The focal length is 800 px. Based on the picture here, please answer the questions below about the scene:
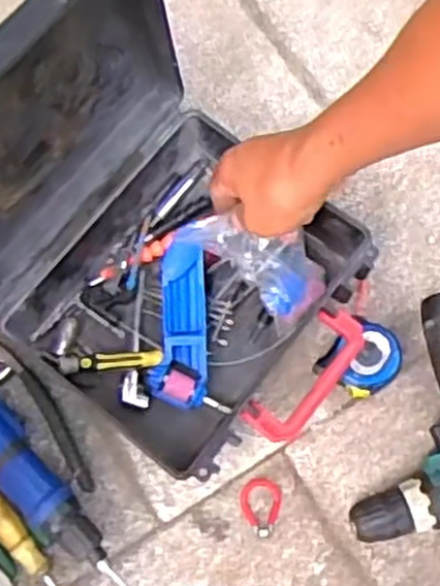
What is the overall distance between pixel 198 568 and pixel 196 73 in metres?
0.502

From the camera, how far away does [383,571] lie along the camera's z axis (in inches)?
28.52

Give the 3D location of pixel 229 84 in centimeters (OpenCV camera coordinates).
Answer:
(1.1, -22.6, 86.0)

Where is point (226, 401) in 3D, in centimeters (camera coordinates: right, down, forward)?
(0.6, 10.1, 75.4)

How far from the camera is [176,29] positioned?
86.8 centimetres

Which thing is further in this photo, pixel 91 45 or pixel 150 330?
pixel 150 330

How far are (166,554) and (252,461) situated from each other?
111mm

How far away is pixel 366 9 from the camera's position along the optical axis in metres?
0.890

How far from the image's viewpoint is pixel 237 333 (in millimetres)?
761

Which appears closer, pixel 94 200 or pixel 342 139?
pixel 342 139

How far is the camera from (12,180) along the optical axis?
654mm

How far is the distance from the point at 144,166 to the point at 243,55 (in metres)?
0.220

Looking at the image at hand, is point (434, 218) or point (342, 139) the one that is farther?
point (434, 218)

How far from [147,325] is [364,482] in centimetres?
24.8

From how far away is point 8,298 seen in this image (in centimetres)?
68.8

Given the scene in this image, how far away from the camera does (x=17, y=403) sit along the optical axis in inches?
29.73

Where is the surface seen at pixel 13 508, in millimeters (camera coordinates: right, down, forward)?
(-179, 186, 704)

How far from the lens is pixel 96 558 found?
2.242 feet

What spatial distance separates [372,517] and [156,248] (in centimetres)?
31.7

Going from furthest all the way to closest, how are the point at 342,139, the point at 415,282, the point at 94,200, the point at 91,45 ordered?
the point at 415,282, the point at 94,200, the point at 91,45, the point at 342,139

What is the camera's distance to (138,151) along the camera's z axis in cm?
73.7

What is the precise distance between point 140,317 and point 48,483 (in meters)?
0.177

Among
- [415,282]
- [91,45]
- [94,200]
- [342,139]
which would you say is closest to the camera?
[342,139]
